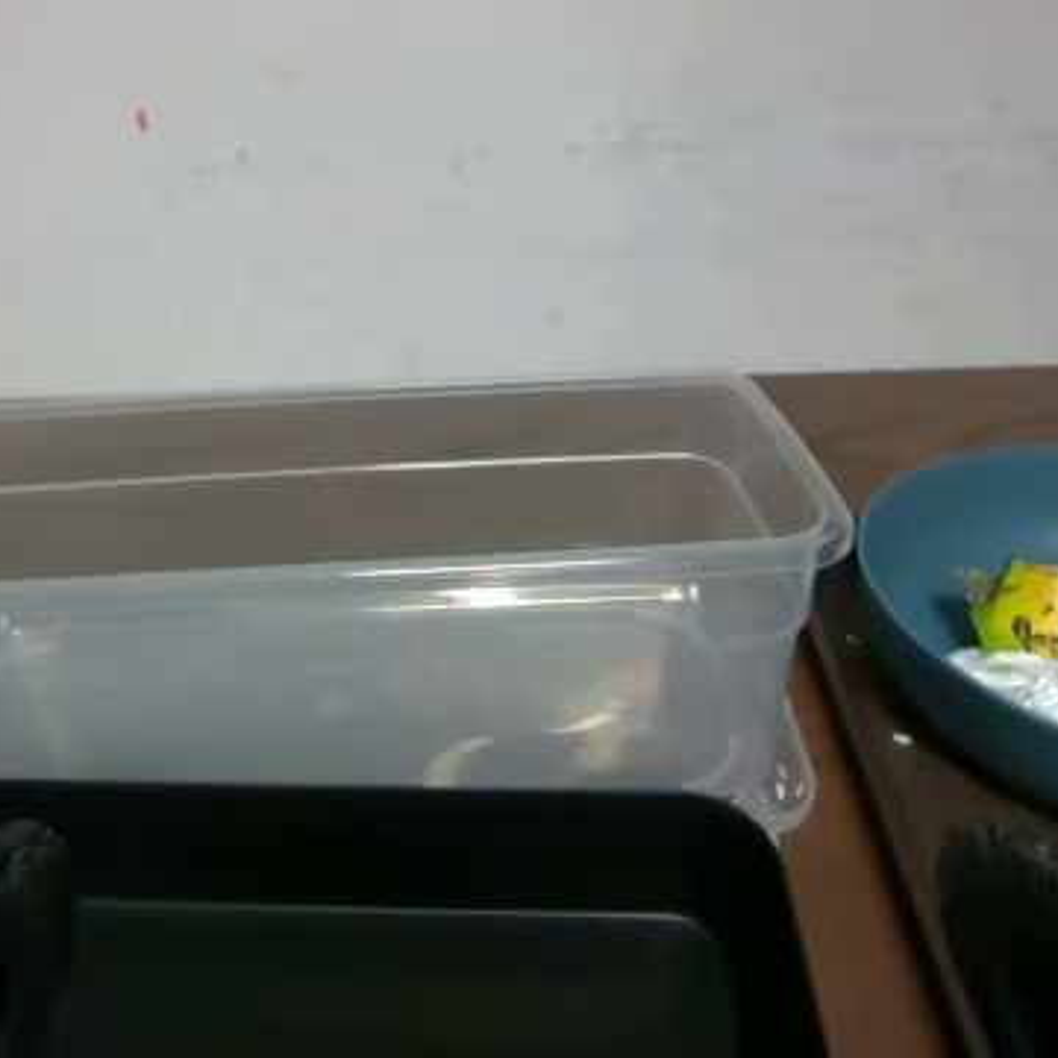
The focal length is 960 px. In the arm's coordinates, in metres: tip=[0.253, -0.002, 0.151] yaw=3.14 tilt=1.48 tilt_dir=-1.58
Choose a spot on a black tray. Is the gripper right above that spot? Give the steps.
Black tray: at (312, 921)
Where the gripper would land: below the picture
Gap right in the picture ≈ -0.055 m
Gap up in the picture ≈ 0.116 m
Picture right, in the arm's axes = (cos(yaw), sin(yaw)) = (cos(3.14), sin(3.14)) = (-1.000, 0.002)
Picture up, in the arm's axes = (-sin(yaw), cos(yaw)) = (-0.002, -1.000)
Move = gap right * picture right + gap up * picture up = -0.055 * (-1.000, 0.002) + 0.116 * (-0.002, -1.000) = (0.055, -0.116) m
Goal = tip + move = (0.253, -0.002) + (0.055, -0.116) = (0.308, -0.118) m
Length of the move = sqrt(0.055^2 + (-0.116)^2) = 0.128 m
Lined up (within 0.02 m)? 0.128 >= 0.02, so no
